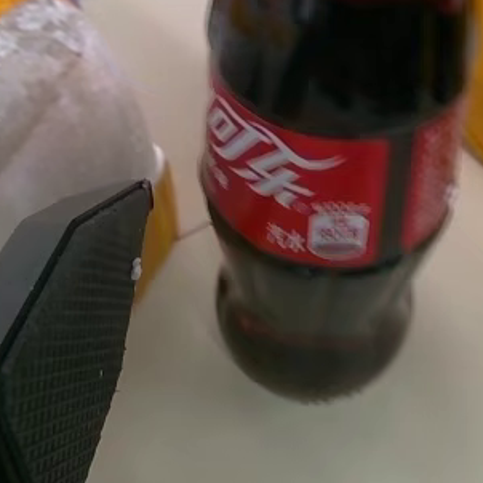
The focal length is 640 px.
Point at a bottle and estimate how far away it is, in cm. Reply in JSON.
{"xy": [343, 3], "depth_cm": 9.4}
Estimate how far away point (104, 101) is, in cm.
15.3
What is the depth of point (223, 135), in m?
0.116
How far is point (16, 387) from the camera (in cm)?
6.0
